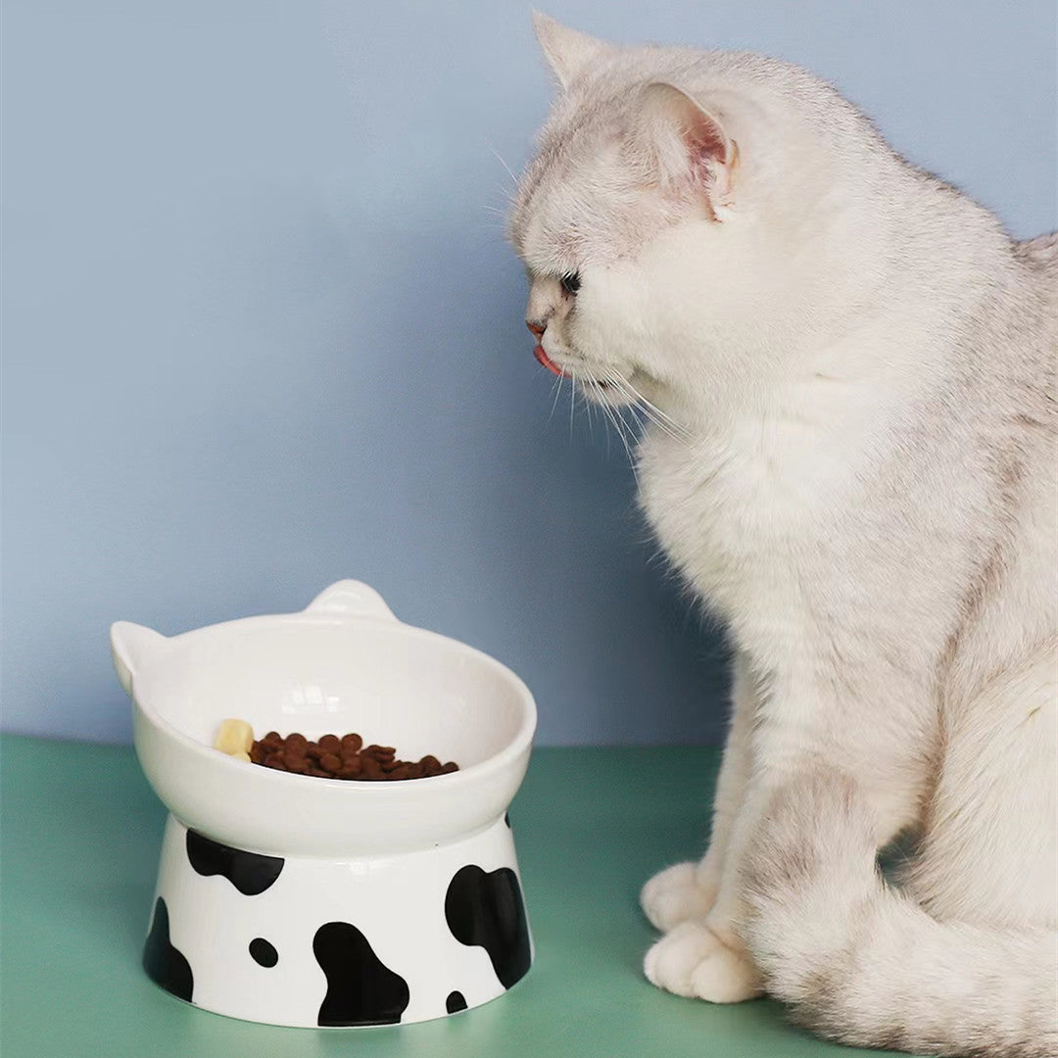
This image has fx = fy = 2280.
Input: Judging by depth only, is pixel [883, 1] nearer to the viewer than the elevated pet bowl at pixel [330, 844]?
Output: no
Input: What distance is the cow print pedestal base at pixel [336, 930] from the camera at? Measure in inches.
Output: 29.3 inches
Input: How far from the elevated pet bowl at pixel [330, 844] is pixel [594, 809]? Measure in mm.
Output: 231 millimeters
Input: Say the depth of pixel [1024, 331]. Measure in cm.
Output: 78.0 centimeters
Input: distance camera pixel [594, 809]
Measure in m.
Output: 0.949 meters
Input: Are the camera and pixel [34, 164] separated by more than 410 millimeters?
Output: yes
